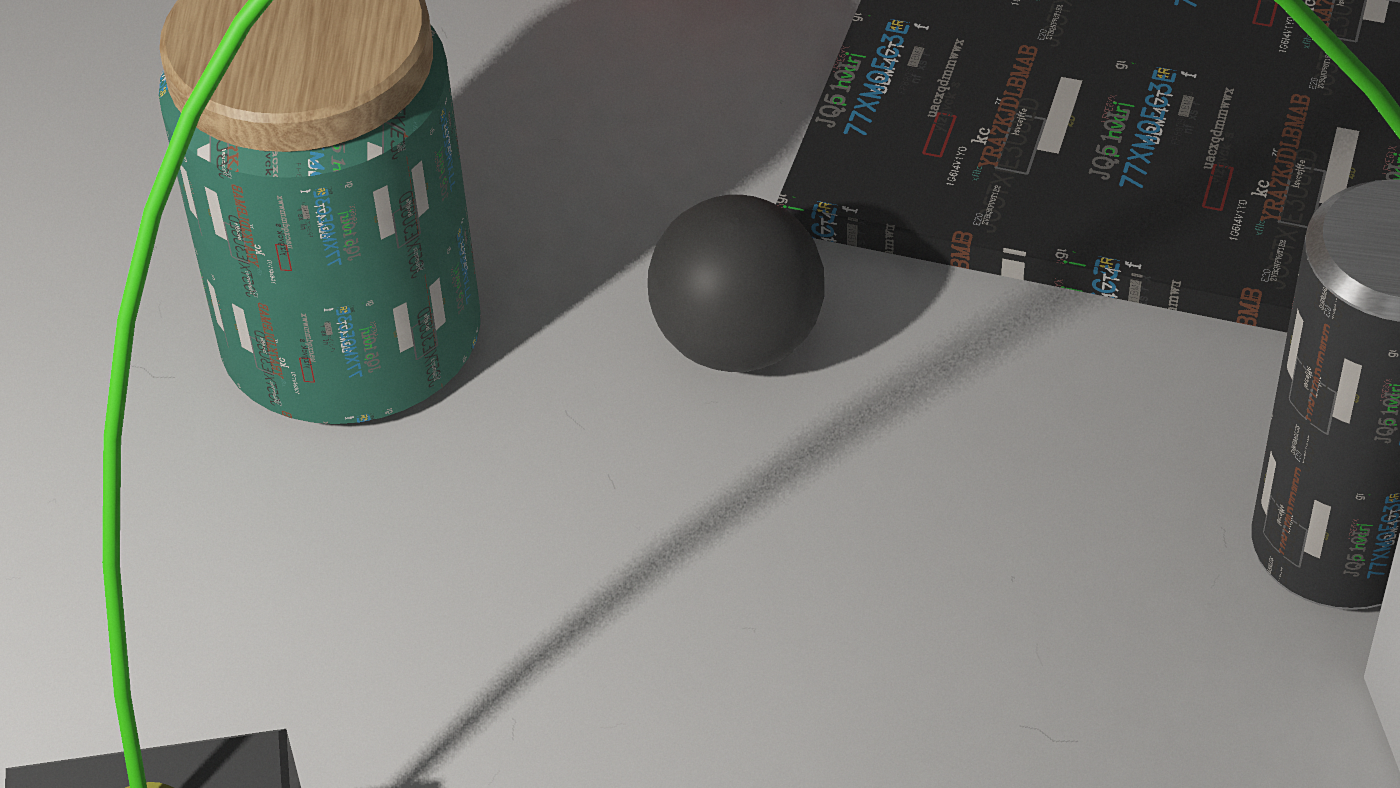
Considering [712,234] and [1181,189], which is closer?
[712,234]

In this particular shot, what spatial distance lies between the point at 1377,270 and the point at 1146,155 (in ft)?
0.701

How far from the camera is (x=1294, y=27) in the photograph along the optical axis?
0.981m

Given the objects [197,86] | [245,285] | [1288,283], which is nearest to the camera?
[197,86]

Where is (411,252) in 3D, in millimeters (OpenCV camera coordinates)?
(-88, -43, 839)

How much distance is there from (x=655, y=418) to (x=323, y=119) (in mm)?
159

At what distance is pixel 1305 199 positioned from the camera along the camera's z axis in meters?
0.924

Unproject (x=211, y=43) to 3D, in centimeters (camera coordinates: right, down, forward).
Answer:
(-14.3, -10.2, 80.8)

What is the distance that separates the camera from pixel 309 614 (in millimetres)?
838

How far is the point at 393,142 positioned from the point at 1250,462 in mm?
284

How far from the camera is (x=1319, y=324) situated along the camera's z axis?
748mm

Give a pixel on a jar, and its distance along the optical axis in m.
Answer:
(326,203), 0.808 m

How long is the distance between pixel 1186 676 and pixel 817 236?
211 mm

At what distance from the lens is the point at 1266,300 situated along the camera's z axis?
0.895 m

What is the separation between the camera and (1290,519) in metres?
0.806

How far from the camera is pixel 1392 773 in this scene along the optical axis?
2.584 ft

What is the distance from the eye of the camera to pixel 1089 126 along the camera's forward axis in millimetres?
951

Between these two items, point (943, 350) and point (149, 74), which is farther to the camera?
point (149, 74)
